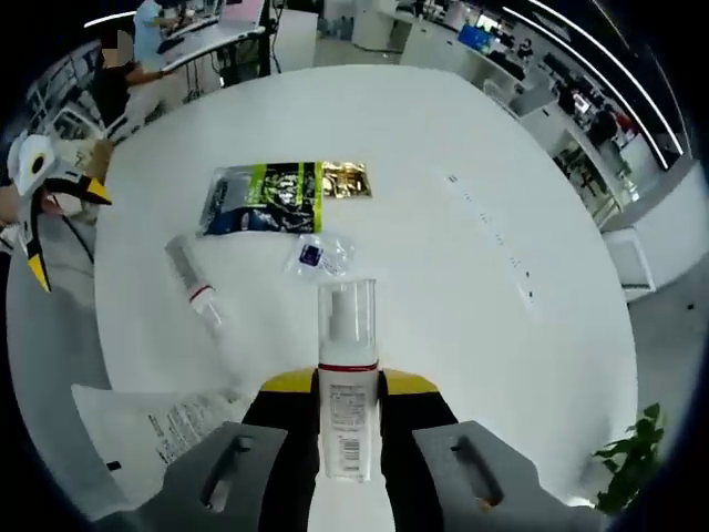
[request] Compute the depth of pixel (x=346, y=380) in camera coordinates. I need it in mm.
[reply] 97
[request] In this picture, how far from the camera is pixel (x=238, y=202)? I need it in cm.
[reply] 27.0
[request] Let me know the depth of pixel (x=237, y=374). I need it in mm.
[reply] 202
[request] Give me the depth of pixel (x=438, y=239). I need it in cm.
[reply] 29.6
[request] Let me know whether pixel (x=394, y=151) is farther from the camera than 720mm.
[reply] no
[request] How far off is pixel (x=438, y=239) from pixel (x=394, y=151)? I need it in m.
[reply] 0.172
